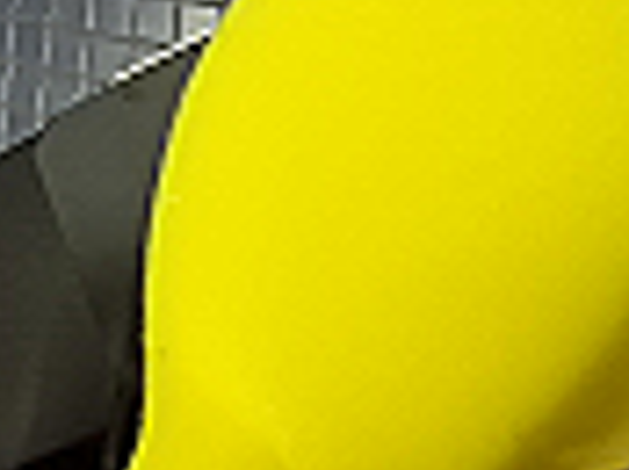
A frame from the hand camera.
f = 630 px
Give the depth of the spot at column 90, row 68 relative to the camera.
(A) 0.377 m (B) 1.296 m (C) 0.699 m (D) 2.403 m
(C)
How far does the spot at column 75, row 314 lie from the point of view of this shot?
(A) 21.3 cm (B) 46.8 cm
(B)
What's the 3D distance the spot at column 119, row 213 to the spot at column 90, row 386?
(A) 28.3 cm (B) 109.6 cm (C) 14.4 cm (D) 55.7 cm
(C)
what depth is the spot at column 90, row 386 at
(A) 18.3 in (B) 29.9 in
(A)
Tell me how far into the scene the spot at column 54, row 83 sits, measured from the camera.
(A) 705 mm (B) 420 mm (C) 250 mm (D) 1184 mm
(A)
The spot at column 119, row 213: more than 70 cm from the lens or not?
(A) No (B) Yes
(A)
